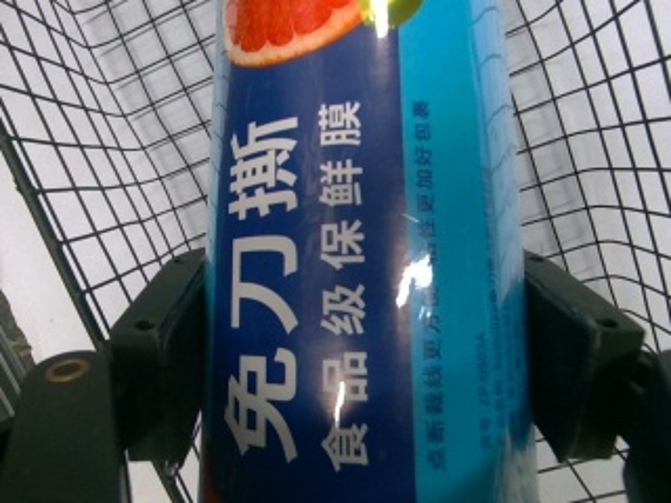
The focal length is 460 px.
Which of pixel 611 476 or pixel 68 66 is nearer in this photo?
pixel 68 66

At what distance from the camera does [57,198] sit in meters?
0.178

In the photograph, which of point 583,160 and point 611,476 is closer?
point 583,160

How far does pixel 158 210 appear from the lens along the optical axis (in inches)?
6.86

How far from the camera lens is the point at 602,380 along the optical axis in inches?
2.61

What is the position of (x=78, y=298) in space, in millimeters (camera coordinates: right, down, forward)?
(-62, 11, 105)

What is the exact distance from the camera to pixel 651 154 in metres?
0.161

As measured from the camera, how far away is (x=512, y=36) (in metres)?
0.157

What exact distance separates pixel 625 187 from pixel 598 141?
1.9cm

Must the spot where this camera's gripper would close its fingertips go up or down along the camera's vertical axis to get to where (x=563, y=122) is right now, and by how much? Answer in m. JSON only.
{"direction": "up", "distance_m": 0.052}

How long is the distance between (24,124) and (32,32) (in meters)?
0.035

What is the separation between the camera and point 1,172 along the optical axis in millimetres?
178

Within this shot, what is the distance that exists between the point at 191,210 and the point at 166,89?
4.7cm

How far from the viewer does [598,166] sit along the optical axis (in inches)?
6.41

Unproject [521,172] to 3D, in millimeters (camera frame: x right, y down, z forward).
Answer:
(65, -28, 166)

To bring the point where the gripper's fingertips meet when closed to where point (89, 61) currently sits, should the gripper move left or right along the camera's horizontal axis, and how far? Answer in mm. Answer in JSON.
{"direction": "left", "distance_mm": 95}

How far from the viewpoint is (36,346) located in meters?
0.191

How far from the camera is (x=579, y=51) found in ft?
0.514

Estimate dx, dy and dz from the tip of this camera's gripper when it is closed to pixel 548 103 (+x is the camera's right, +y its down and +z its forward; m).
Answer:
(0.071, -0.058, 0.047)

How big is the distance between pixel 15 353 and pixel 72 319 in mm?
889

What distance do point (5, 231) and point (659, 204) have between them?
252 millimetres

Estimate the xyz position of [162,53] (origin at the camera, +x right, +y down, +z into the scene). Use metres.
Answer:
(-0.065, -0.074, 0.165)

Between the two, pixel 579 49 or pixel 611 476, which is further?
pixel 611 476

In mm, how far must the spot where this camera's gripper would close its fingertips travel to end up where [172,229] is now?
92

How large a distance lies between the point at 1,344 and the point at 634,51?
3.570ft
